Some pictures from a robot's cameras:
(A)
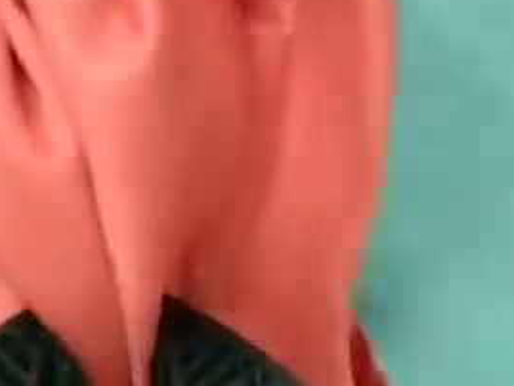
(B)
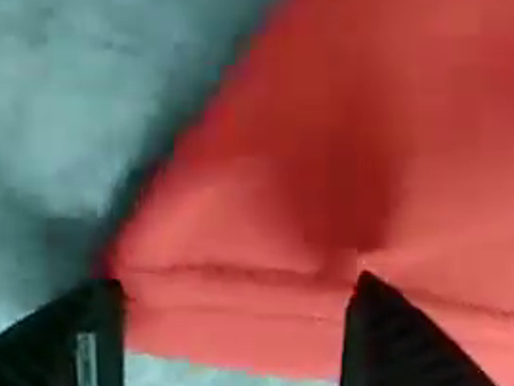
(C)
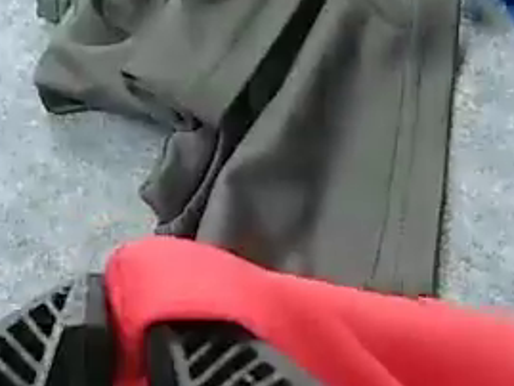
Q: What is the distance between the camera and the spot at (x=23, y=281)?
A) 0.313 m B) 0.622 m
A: A)
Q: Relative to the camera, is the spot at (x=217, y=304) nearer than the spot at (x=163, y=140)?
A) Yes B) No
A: A)
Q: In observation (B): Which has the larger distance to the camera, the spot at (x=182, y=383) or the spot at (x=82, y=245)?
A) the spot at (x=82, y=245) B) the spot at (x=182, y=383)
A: B)
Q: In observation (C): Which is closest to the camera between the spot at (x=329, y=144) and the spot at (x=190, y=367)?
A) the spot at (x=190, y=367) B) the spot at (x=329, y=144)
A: A)
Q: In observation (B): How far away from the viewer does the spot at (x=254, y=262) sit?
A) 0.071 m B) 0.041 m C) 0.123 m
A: C)
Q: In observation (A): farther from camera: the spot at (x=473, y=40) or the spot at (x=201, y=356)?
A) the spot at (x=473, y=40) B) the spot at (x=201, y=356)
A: A)
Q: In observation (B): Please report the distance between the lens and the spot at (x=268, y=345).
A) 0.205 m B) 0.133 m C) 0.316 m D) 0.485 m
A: B)
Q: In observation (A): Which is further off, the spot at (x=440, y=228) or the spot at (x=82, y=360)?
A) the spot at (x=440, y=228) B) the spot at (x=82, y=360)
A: A)
